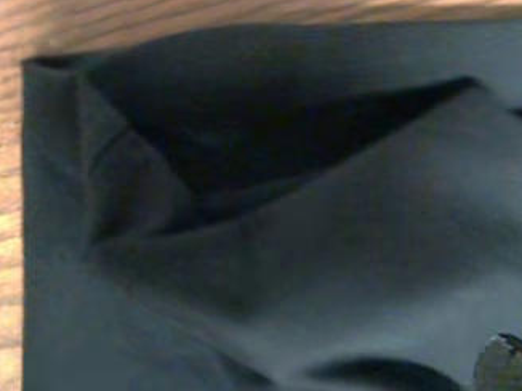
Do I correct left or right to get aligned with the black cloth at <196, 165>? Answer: left
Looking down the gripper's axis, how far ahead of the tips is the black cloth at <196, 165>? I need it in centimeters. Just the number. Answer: 9.3
